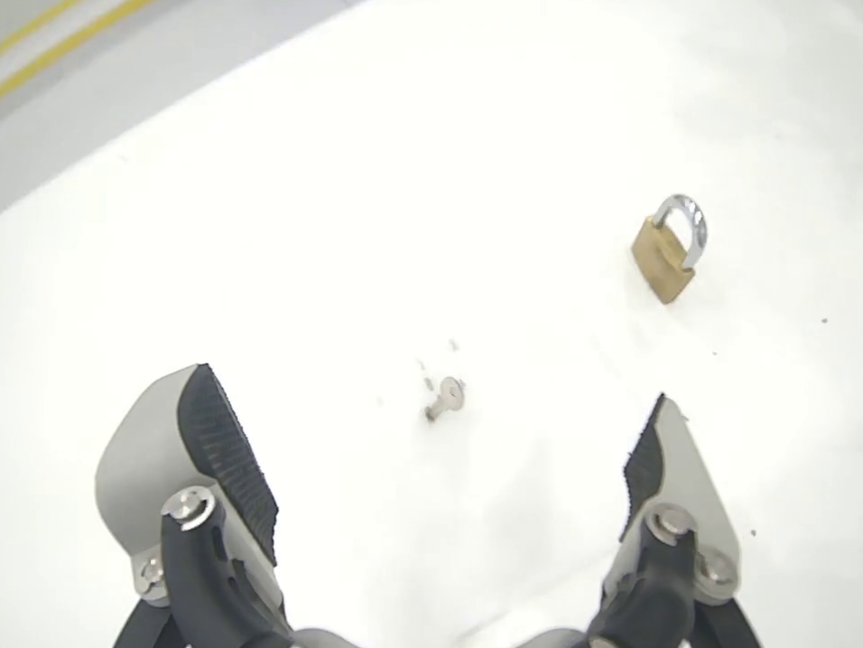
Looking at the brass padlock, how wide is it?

0.049 m

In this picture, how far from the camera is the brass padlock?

0.246 m

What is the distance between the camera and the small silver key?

0.258 m

